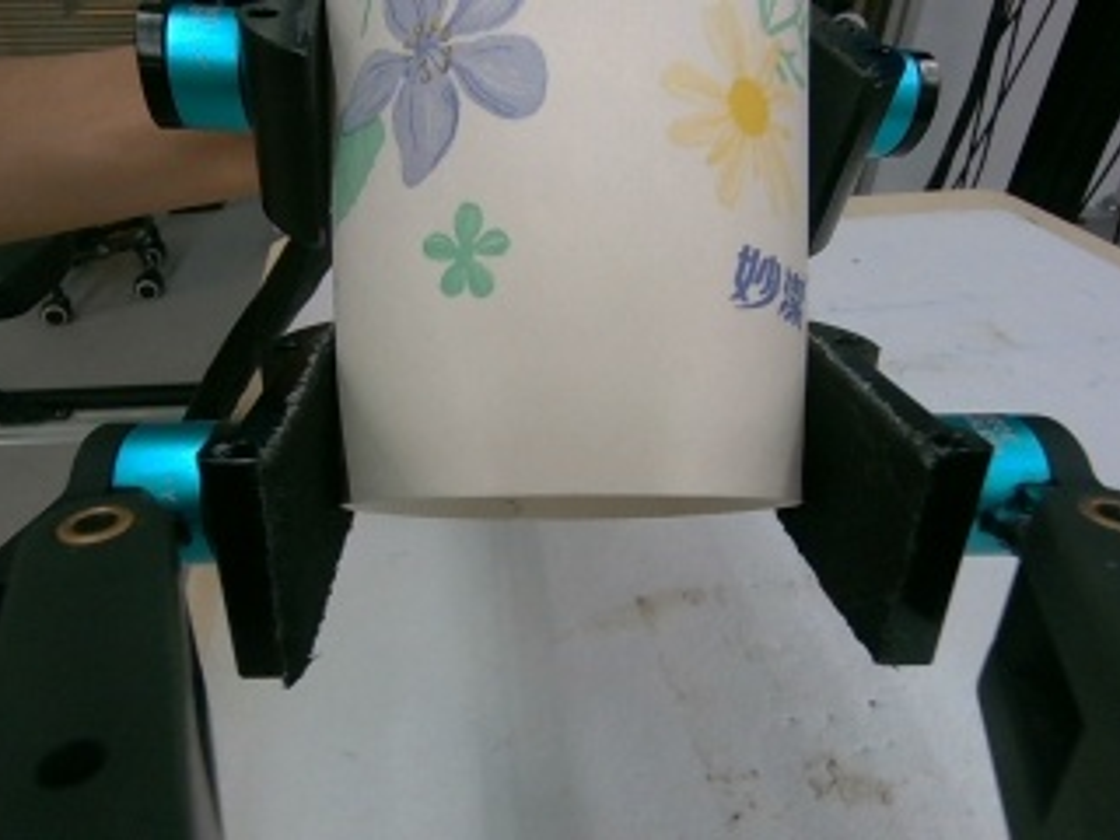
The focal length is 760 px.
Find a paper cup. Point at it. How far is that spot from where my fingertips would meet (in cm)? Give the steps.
Where the fingertips would meet: pixel (560, 463), depth ≈ 11.2 cm
Paper cup: pixel (575, 138), depth ≈ 7.6 cm
Forward = object depth - fingertip depth = 7.6 - 11.2 = -3.6 cm
Right of the fingertips ≈ -0.1 cm
Down from the fingertips ≈ -3.5 cm
Total distance = sqrt(forward^2 + right^2 + down^2) = sqrt((-3.6)^2 + (-0.1)^2 + (-3.5)^2) = 5.0 cm
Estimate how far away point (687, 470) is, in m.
0.079
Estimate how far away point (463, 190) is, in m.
0.078
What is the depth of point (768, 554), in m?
0.269
